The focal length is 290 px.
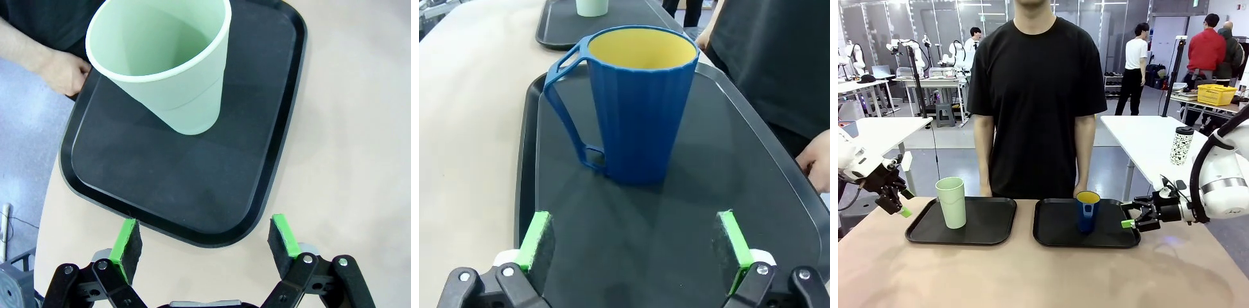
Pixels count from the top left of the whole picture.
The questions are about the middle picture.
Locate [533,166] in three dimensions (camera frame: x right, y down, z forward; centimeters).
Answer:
(-8.8, 1.2, 26.7)

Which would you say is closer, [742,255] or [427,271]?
[742,255]

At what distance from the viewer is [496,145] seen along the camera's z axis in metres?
0.293

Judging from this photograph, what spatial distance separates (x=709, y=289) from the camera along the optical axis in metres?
0.188

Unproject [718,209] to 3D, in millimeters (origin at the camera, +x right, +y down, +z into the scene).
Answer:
(81, 49, 238)

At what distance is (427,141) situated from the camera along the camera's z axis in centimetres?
29.8

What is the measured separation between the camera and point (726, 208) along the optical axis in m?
0.238

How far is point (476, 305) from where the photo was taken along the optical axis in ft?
0.264

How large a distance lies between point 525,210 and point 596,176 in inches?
2.83

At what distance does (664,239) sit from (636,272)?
3.5 cm

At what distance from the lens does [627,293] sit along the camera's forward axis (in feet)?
0.616

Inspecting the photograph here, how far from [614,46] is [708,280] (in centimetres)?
19.2

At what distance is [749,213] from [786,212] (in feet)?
0.128

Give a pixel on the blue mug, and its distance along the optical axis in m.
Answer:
[640,103], 0.182 m

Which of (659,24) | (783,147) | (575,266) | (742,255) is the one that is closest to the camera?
(742,255)

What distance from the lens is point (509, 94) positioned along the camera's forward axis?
0.360 meters

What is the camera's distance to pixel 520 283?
3.25 inches

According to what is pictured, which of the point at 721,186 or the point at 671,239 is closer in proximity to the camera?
the point at 671,239
